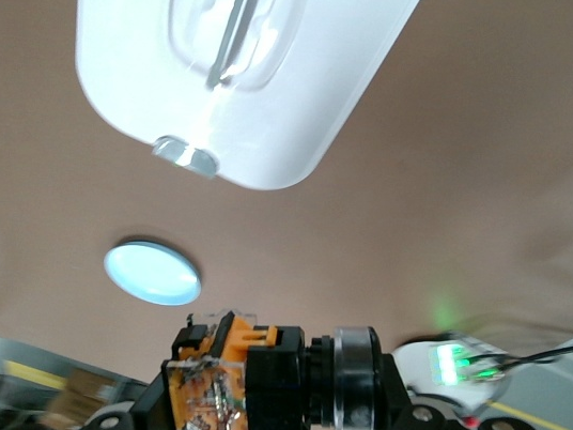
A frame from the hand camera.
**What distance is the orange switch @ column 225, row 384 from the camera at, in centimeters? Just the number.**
12.4

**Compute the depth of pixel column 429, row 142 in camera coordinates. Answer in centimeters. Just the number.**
54.0

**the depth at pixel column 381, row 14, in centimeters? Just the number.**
30.9

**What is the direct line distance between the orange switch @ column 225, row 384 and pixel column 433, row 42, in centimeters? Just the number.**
45.0

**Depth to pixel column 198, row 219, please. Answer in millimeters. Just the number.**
719

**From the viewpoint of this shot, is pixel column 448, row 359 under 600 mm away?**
no

